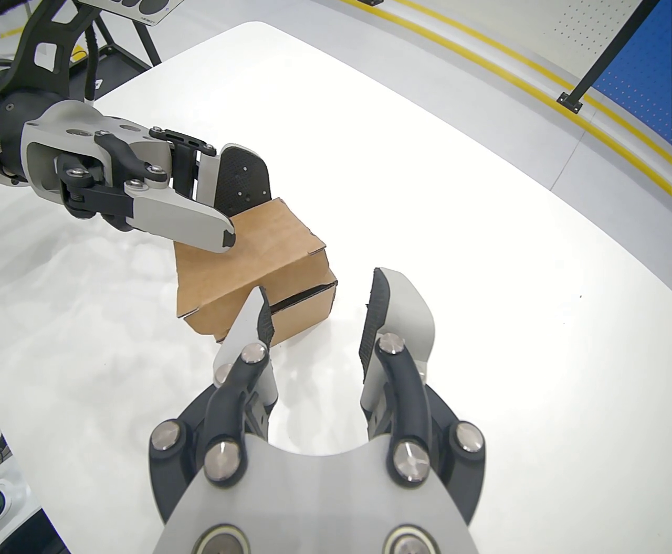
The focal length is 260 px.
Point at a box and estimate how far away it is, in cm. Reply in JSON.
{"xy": [276, 253], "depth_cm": 15.1}
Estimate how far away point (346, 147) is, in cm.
31.8
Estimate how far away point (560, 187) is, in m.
1.097
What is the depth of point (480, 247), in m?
0.273
